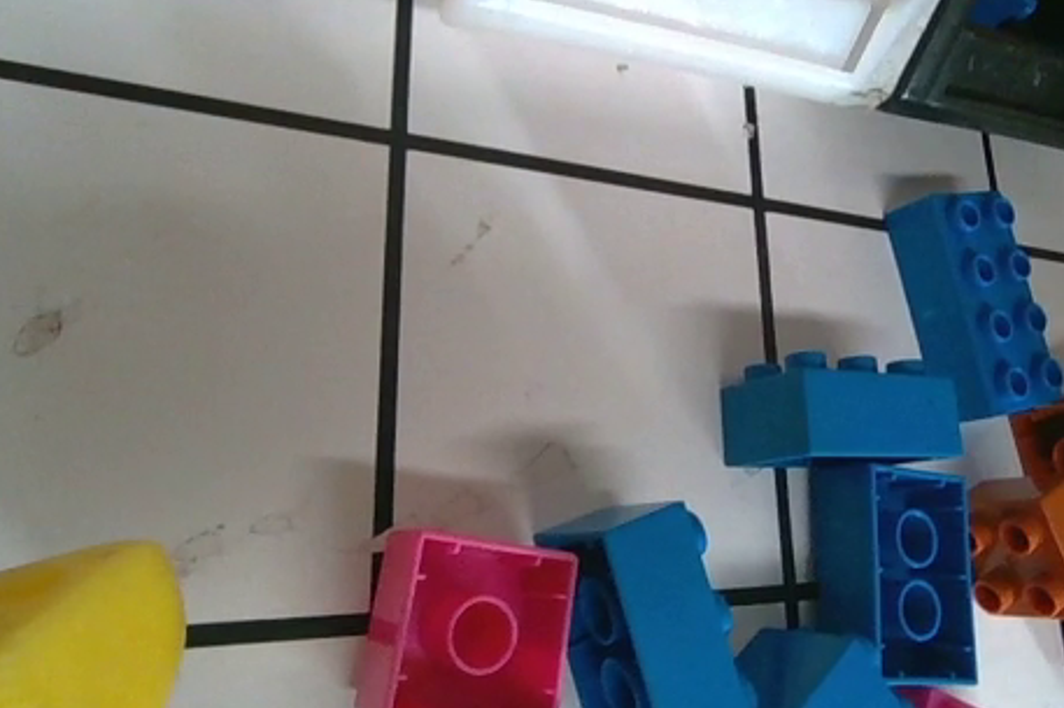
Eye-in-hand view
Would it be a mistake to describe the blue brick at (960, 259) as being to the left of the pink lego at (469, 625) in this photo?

yes

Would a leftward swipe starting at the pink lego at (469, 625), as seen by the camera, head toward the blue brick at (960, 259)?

no

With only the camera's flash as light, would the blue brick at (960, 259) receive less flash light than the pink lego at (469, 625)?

yes

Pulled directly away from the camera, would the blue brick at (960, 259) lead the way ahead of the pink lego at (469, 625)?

yes

